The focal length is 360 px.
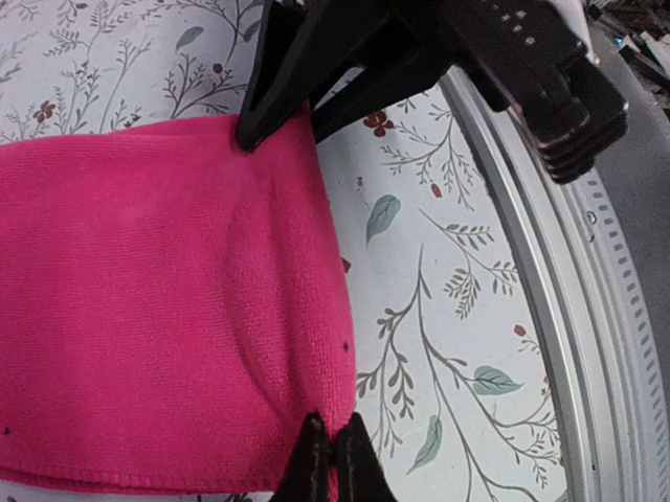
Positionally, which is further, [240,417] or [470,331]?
[470,331]

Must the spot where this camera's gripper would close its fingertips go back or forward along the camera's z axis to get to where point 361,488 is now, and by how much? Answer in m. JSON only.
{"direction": "back", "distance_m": 0.036}

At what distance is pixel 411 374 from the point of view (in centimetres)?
14.5

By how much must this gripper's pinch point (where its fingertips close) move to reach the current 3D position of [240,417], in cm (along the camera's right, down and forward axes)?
(-3.2, 0.8, 1.8)

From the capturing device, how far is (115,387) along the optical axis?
0.10 meters

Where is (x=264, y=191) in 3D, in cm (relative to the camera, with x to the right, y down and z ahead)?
(-2.6, -2.1, 13.4)

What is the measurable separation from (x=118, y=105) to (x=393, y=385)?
188mm

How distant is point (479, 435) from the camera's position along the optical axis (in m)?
0.14

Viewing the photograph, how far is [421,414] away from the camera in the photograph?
0.14m

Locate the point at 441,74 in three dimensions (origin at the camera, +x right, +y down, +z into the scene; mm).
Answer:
(45, -71, 132)

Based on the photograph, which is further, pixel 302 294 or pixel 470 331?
pixel 470 331

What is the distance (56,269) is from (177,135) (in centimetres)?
7.8

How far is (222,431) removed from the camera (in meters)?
0.11

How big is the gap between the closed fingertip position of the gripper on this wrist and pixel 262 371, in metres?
0.03

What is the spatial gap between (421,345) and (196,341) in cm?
9.5

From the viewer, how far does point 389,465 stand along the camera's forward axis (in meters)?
0.13

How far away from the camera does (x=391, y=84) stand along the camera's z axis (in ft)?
0.42

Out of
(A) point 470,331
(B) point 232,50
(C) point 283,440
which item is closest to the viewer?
(C) point 283,440

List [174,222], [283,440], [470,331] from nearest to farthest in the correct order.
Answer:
1. [283,440]
2. [174,222]
3. [470,331]

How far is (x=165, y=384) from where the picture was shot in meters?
0.11

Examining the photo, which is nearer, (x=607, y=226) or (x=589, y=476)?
(x=589, y=476)

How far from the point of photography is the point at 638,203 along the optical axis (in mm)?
251

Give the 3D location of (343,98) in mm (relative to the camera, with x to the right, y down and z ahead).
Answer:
(5, -58, 133)

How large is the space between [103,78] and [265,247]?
0.459 ft

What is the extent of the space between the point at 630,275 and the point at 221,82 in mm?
317

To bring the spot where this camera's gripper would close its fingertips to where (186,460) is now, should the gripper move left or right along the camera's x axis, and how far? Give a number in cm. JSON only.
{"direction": "left", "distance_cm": 5.2}

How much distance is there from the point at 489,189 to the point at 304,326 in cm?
14.4
